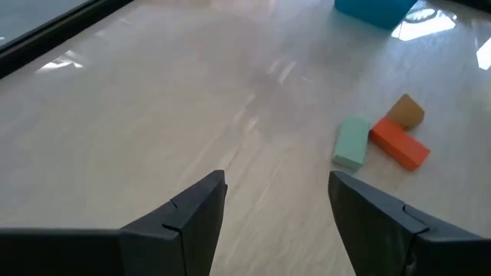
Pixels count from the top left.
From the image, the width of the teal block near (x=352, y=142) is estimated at 3.2 cm.
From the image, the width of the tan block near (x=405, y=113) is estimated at 3.5 cm.
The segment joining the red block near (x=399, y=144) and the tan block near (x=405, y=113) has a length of 3.9 cm.
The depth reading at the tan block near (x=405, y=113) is 27.6 cm.
